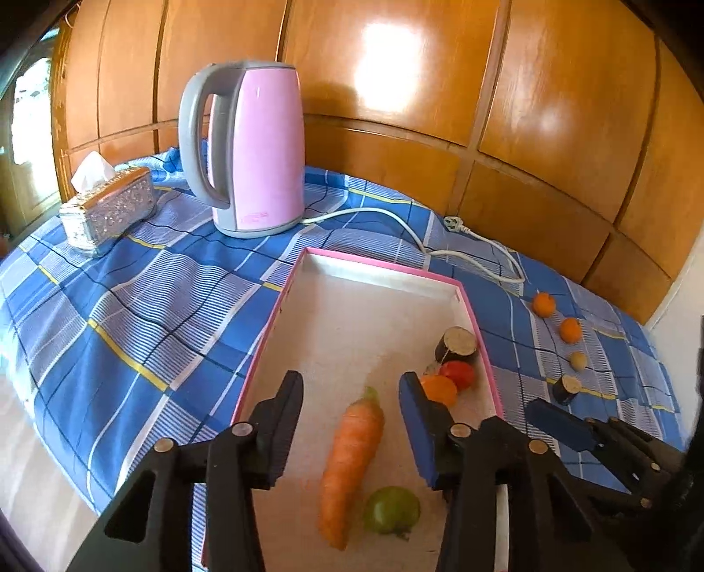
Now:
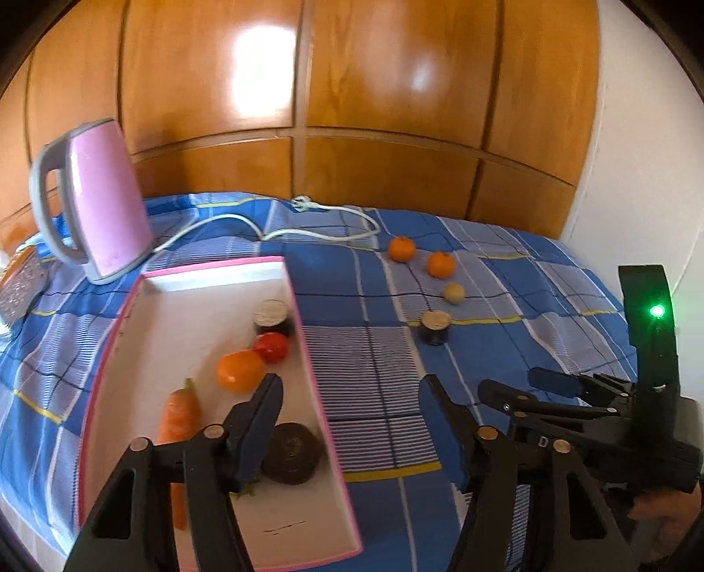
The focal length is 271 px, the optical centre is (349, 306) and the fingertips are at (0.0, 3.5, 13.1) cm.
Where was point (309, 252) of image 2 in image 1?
[472, 282]
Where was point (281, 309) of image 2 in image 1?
[470, 340]
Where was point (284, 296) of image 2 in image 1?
[470, 327]
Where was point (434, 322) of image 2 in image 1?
[570, 386]
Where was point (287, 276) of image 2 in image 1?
[470, 306]
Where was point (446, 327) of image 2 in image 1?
[577, 392]
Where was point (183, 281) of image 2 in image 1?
[353, 272]
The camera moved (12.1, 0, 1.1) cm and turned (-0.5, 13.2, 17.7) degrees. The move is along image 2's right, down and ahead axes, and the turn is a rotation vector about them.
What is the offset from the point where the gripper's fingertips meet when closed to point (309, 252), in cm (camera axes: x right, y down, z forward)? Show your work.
Match in image 1: (472, 282)
Lens distortion: too large to triangulate
Depth by eye: about 35.0 cm
Right of the camera: about -5.4 cm
Down from the camera: about -7.1 cm
Offset = (right, down, depth) - fingertips = (-5.4, -7.1, 35.0) - (0.0, 3.5, 13.1) = (-5.4, -10.6, 21.9) cm
Between the fingers? no
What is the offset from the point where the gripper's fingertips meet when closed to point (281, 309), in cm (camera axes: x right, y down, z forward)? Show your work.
Match in image 1: (470, 340)
Lens distortion: too large to triangulate
Depth by eye: about 23.9 cm
Right of the camera: about -6.2 cm
Down from the camera: about 0.2 cm
Offset = (right, down, depth) - fingertips = (-6.2, 0.2, 23.9) - (0.0, 3.5, 13.1) = (-6.2, -3.3, 10.8) cm
Between the fingers? no
